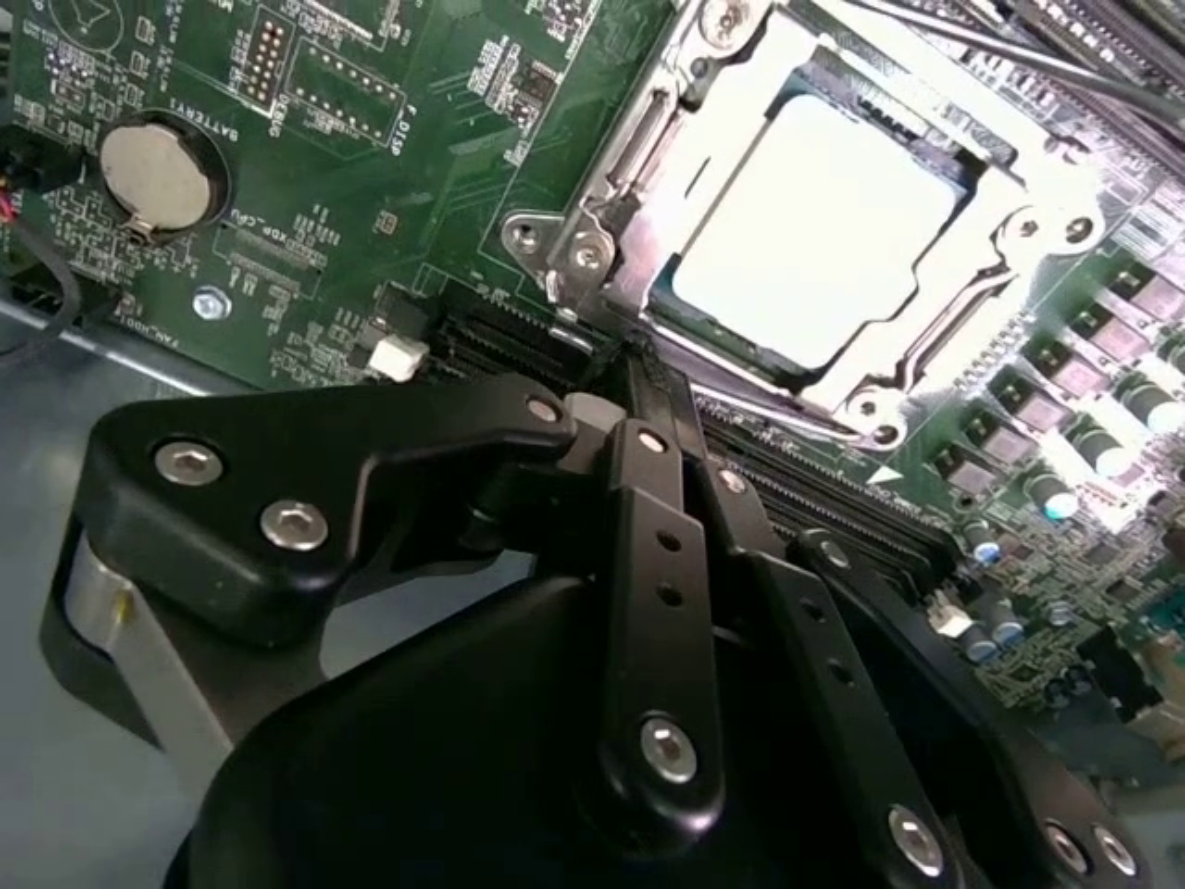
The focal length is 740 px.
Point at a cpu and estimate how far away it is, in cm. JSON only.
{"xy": [815, 221], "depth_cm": 13.8}
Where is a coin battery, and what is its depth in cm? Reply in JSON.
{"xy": [162, 169], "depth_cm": 13.8}
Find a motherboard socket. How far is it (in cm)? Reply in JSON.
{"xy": [611, 178], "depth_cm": 13.7}
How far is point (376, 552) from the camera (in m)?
0.095
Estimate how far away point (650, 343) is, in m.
0.157
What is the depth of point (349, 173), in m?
0.143
